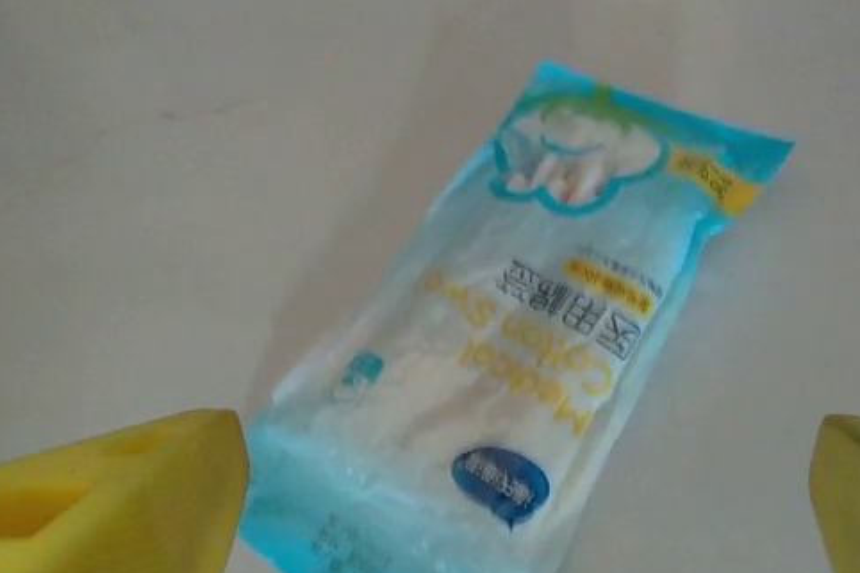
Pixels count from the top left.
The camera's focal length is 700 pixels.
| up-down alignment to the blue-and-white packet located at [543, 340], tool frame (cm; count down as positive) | 5 |
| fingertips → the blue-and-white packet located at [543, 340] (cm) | 10 |
